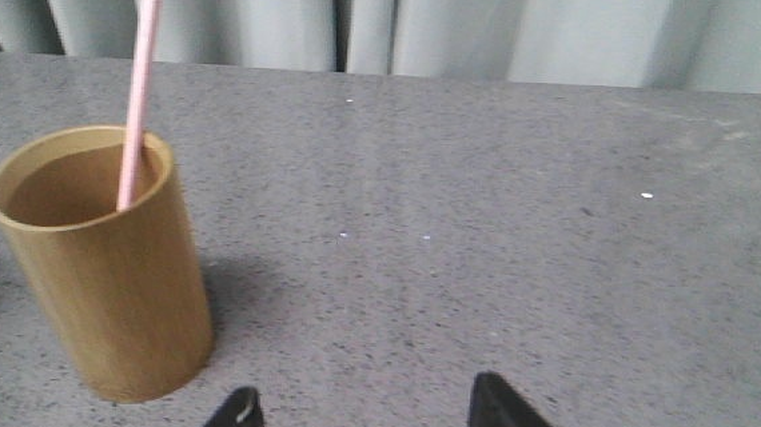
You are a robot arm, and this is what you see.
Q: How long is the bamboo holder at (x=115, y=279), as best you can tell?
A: 14.7 centimeters
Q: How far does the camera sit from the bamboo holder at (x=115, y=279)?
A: 29.6 centimeters
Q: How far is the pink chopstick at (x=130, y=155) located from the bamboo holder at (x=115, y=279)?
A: 6.4 centimeters
